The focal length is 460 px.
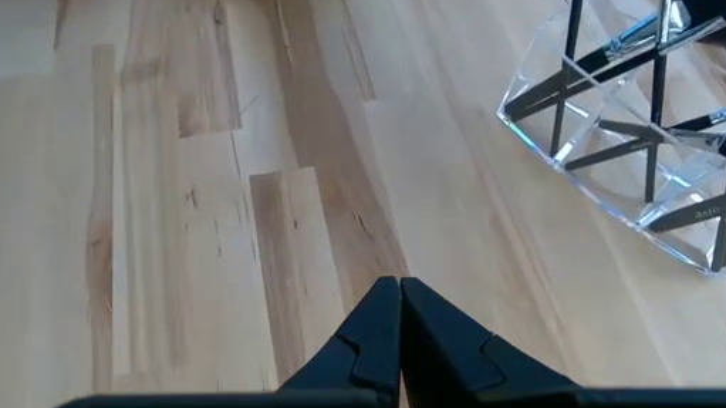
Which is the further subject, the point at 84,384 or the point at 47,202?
the point at 47,202

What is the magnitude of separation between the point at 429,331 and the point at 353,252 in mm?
211

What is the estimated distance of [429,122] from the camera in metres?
0.336

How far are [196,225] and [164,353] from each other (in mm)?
78

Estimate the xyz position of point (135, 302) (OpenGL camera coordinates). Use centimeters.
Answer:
(-13.2, -5.7, -26.4)

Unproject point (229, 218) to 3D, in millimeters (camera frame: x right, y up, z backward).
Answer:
(-84, -9, -292)

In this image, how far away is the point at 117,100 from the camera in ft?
1.073

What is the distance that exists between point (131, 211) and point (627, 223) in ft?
1.061

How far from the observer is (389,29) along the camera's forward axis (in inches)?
14.78

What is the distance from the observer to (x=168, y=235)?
284 millimetres

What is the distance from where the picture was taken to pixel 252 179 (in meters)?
0.305

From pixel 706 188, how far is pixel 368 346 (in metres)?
0.293

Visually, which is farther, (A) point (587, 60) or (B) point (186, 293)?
(A) point (587, 60)

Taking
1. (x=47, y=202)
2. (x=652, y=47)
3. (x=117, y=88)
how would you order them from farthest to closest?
(x=117, y=88) > (x=47, y=202) > (x=652, y=47)

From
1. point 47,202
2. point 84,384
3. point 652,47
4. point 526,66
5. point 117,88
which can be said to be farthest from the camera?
point 526,66

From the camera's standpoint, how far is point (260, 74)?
346 millimetres

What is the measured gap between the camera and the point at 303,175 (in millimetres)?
309

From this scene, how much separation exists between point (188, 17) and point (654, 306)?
1.281 ft

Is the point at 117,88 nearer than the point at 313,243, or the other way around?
the point at 313,243

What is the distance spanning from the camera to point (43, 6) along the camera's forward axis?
36.3 cm

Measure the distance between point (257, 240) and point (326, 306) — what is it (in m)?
0.059

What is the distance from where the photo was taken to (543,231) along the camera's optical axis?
302 millimetres

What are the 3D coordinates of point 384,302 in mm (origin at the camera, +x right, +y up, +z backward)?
(4, -19, -89)
